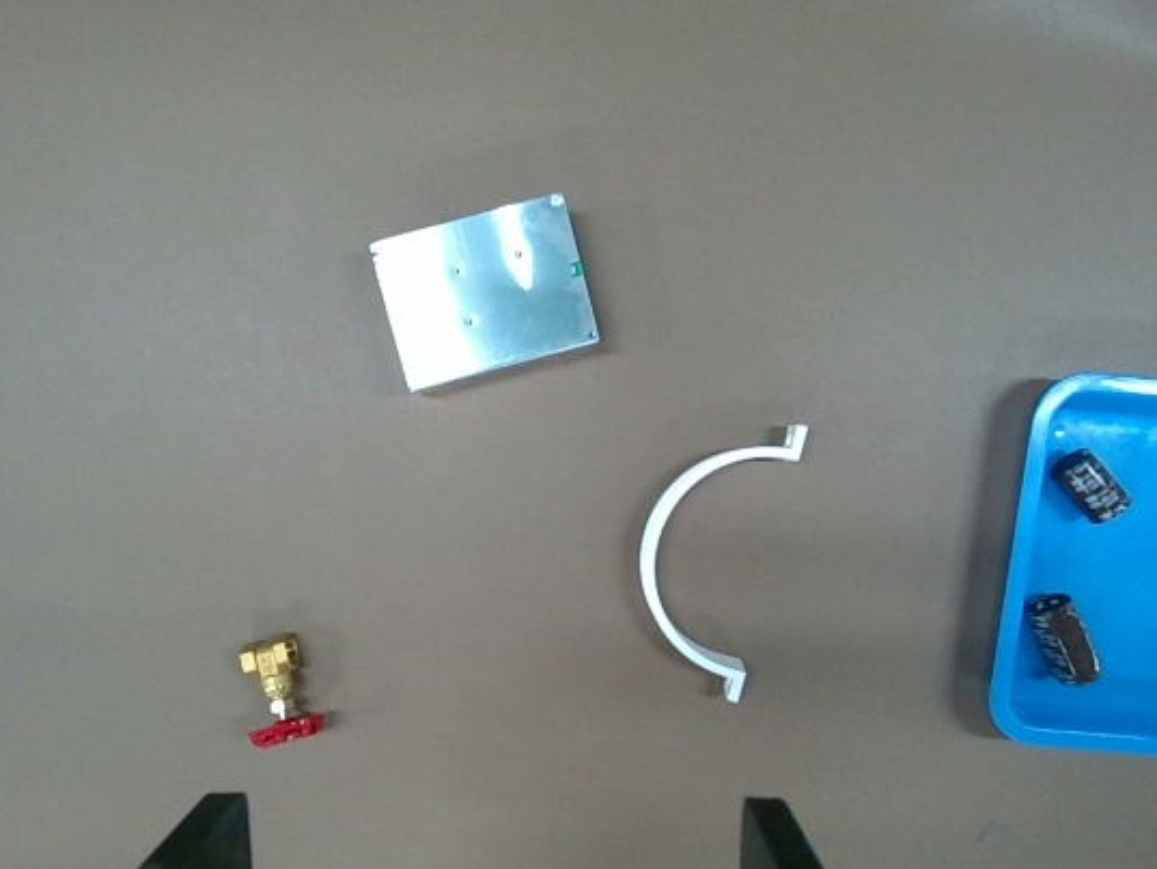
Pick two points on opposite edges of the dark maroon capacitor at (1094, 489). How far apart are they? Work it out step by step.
Actual span ≈ 5.3 cm
Edges: (1066, 456), (1116, 515)
Span in pixels = sqrt((1116 - 1066)^2 + (515 - 456)^2) = 77 px
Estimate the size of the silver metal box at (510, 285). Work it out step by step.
Actual span ≈ 13.0 cm
Edges: (388, 318), (582, 266)
Span in pixels = sqrt((582 - 388)^2 + (318 - 266)^2) = 201 px
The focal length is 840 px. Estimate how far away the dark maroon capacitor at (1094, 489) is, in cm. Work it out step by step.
Distance from the camera = focal length * actual span / span in pixels = 840 * 5.3 / 77 = 57.8 cm
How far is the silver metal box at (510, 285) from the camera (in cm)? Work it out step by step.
Distance from the camera = focal length * actual span / span in pixels = 840 * 13.0 / 201 = 54.3 cm
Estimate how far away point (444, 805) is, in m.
0.624
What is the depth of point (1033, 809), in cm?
63.2
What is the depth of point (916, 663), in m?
0.616
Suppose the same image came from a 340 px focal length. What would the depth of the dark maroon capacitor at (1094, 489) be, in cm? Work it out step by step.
Distance from the camera = focal length * actual span / span in pixels = 340 * 5.3 / 77 = 23.4 cm
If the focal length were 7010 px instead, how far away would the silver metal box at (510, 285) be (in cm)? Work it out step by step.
Distance from the camera = focal length * actual span / span in pixels = 7010 * 13.0 / 201 = 453.4 cm
